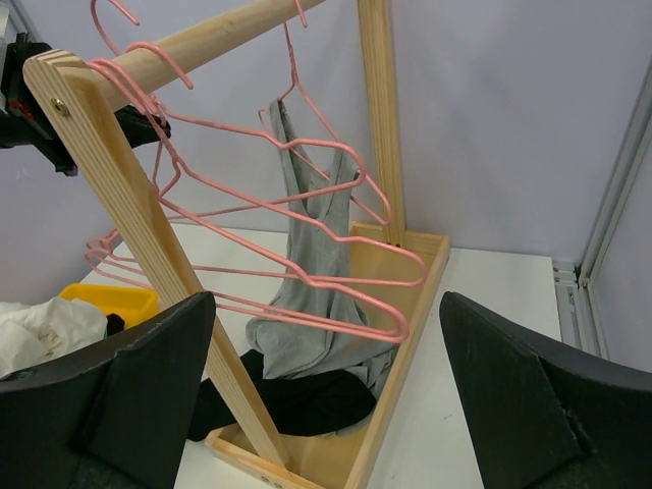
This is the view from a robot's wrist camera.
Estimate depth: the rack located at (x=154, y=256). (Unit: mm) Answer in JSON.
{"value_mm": 310}
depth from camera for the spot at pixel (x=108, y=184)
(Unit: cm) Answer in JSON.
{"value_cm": 27.1}
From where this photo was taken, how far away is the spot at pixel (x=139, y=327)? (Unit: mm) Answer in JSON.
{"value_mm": 107}
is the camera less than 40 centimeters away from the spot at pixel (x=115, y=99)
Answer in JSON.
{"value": true}
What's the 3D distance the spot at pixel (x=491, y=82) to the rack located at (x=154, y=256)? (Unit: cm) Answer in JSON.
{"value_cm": 61.5}
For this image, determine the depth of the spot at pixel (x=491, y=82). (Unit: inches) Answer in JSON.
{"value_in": 26.3}
